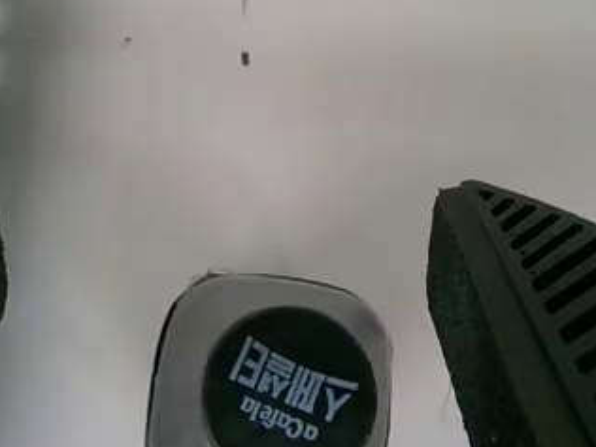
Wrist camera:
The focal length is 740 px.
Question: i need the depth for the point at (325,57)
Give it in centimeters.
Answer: 36.3 cm

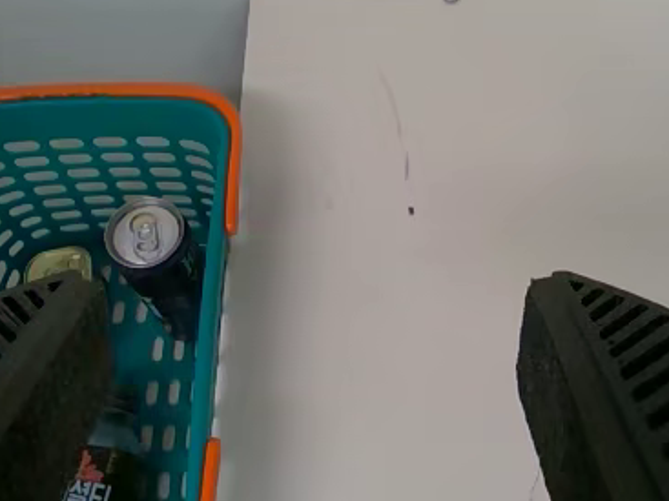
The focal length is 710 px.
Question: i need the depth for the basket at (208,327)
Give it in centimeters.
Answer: 40.4 cm

